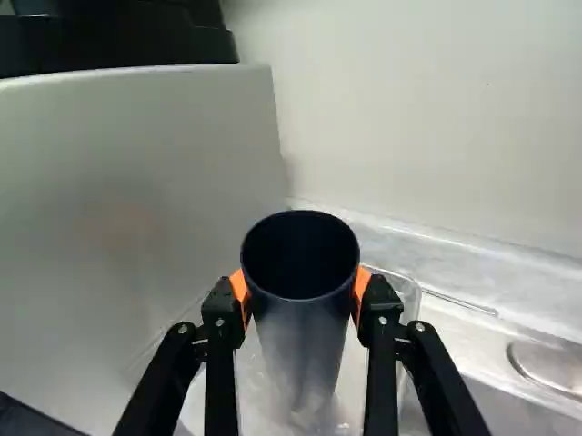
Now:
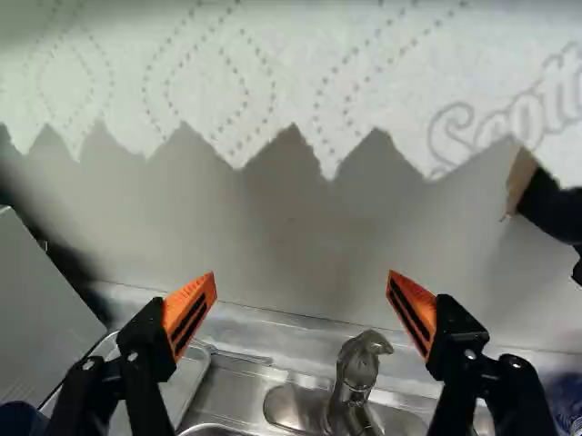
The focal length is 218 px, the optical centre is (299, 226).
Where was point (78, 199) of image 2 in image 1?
[313, 83]
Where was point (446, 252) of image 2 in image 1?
out of view
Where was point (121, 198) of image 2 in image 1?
[375, 70]
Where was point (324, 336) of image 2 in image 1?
out of view
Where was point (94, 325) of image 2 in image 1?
hidden
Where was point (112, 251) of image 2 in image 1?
[320, 154]
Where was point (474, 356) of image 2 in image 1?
on the gripper
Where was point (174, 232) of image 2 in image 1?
[427, 116]
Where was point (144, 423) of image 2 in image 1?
on the gripper
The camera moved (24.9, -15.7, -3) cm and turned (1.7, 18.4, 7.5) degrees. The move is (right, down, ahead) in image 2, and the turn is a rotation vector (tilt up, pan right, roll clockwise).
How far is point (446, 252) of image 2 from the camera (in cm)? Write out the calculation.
In image 1: out of view, so can't triangulate
Depth ≈ 27.6 cm
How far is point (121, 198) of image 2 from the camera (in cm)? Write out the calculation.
In image 1: (375, 70)
Lens distortion: small
Without the rotation = (375, 70) rotated by (-1.7, -18.4, -7.5) degrees = (283, 82)
Shift in x = 283 - 121 = 162 px
Pixels from centre = 283 - 299 = -16 px
Depth = (focal length * move right - pixels from centre * move ahead) / shift = (218 * 24.9 - (-16) * (-3)) / 162 = (5428.2 - 48) / 162 = 5380.2 / 162 = 33.2 cm
